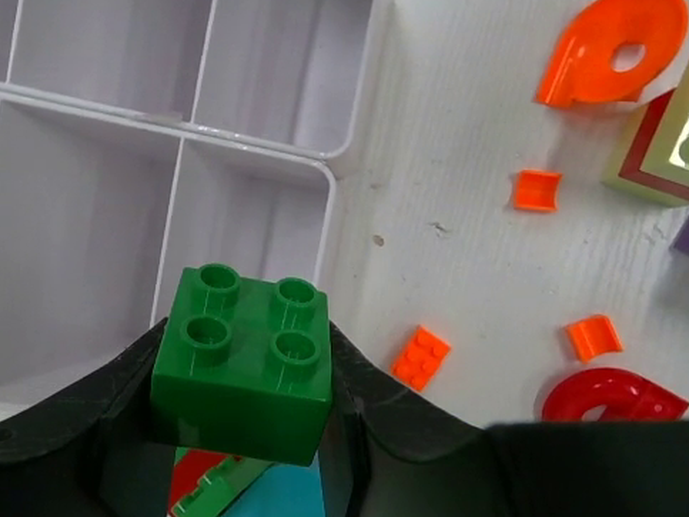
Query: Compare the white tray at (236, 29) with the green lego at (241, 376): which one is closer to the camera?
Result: The green lego.
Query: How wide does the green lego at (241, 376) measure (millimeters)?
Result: Roughly 33 mm.
